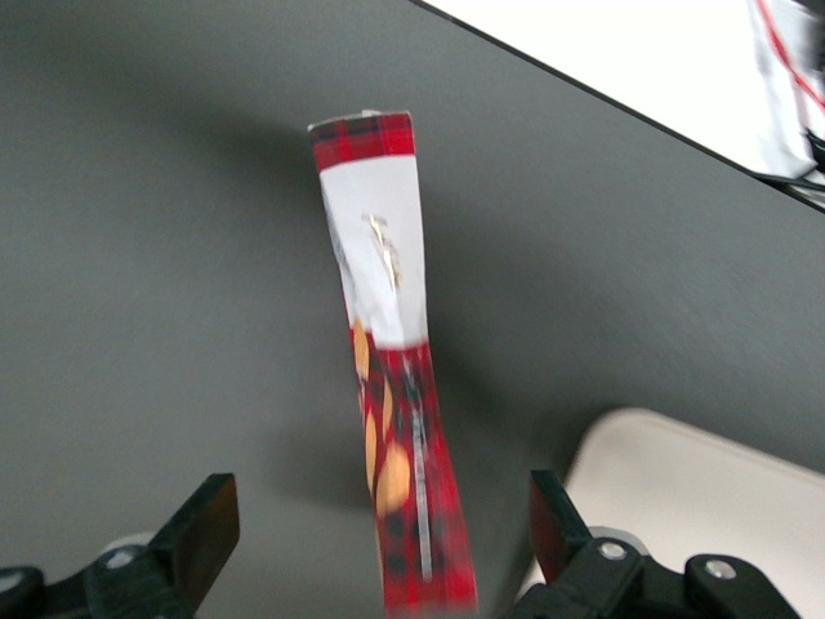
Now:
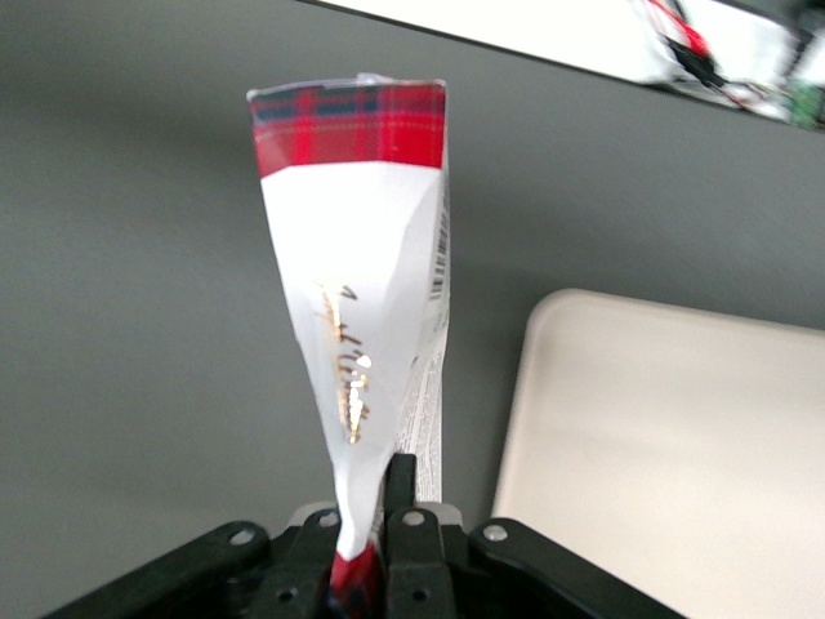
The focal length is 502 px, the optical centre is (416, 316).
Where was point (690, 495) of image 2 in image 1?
out of view
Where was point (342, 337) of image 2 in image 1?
moved
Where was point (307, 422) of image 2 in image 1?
[290, 512]
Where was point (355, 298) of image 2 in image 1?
moved
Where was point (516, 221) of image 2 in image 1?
[594, 315]
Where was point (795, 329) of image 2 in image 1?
out of view
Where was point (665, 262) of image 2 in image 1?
[752, 395]
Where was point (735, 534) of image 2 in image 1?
out of view
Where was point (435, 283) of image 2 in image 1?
moved
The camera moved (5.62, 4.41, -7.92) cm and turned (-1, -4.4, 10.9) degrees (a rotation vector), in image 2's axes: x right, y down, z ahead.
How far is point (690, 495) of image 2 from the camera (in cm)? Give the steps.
In image 1: out of view, so can't triangulate
Depth by eye ≈ 40.5 cm
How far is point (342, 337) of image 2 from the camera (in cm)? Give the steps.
In image 1: it moved, so can't triangulate
Depth by eye ≈ 9.7 cm
